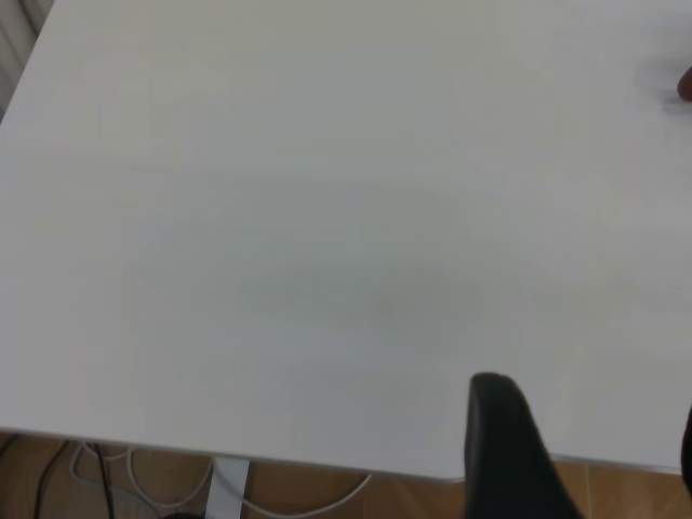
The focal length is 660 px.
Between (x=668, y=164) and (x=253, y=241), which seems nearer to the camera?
(x=253, y=241)

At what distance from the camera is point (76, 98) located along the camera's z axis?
1.910 feet

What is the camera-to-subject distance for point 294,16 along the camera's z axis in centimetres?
63.1

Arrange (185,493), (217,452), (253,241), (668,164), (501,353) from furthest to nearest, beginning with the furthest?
1. (185,493)
2. (668,164)
3. (253,241)
4. (501,353)
5. (217,452)

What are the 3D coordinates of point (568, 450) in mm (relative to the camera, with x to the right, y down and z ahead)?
(149, 127, 464)

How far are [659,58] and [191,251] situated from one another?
0.459 m

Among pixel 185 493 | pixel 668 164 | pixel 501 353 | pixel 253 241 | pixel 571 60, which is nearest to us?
pixel 501 353

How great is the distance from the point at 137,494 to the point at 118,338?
2.654ft

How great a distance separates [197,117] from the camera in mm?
578

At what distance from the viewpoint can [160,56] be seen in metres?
0.605

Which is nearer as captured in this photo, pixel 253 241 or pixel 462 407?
pixel 462 407

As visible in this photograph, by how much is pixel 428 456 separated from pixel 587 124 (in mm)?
325

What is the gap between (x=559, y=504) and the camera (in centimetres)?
8.4

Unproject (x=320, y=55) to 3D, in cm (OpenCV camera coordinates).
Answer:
(-3.0, -19.5, 61.2)

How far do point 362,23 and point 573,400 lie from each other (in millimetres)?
390

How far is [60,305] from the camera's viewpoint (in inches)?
19.65

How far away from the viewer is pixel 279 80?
59.8 centimetres

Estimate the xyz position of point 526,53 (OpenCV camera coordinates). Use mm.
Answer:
(160, -199, 619)

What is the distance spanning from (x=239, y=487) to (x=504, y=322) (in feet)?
2.722

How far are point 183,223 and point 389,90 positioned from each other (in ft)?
0.720

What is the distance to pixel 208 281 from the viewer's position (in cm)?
51.1

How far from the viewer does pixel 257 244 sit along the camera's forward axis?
1.726ft

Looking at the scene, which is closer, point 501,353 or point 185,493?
point 501,353
